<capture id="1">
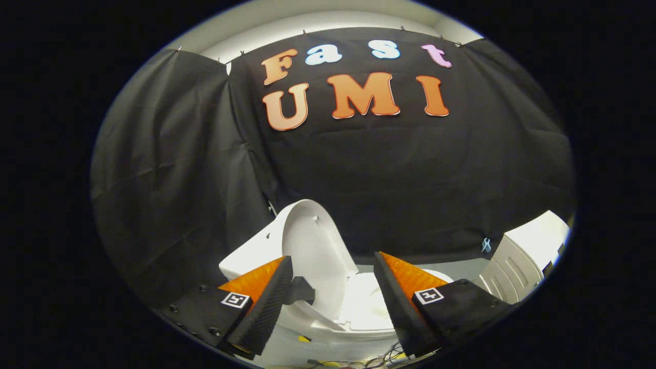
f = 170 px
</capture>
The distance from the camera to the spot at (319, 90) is 855 millimetres.
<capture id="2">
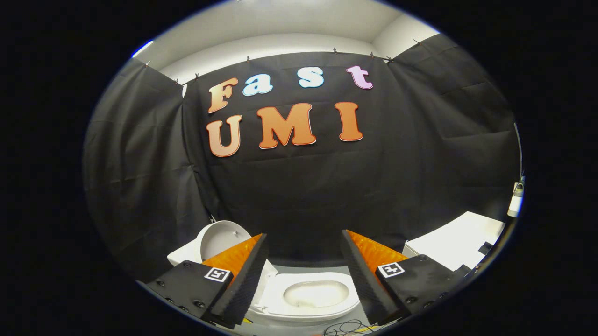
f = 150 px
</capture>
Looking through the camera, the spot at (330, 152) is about 1020 millimetres away.
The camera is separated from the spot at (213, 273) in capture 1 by 663 millimetres.
